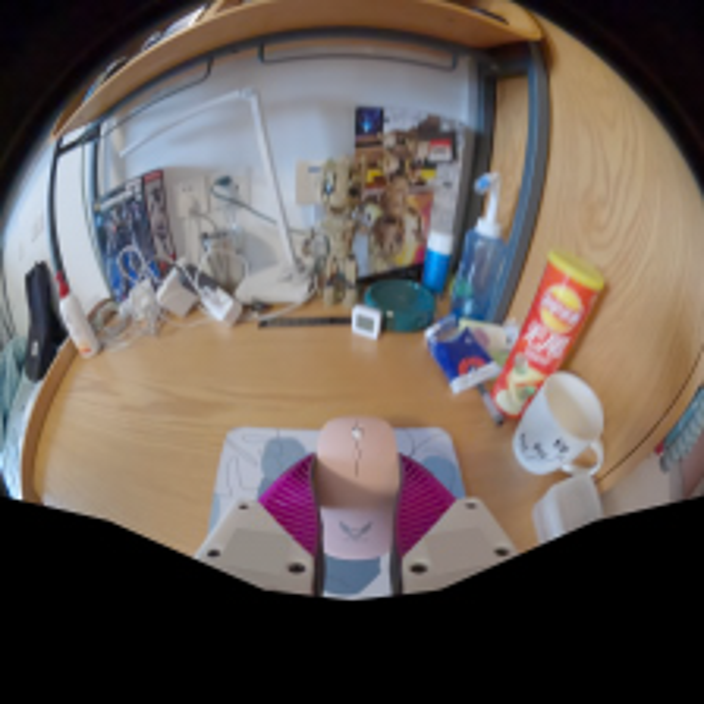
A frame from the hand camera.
Between the spot at (193, 158) and the spot at (435, 513), what's closest to the camera?
=> The spot at (435, 513).
Of the two, the spot at (199, 403) and the spot at (309, 325), which is closest to the camera?
=> The spot at (199, 403).
Can you tell if the spot at (391, 199) is more than 20 centimetres away from the camera? Yes or no?
=> Yes.
What's the 3D distance the spot at (193, 158) to the spot at (309, 325)? In centimetres, please.
=> Approx. 45 centimetres.
which is deeper the spot at (403, 234) or the spot at (557, 513)
=> The spot at (403, 234).
How distant is the spot at (435, 513) from the spot at (403, 234)? In centimetres, please.
=> Approx. 48 centimetres.
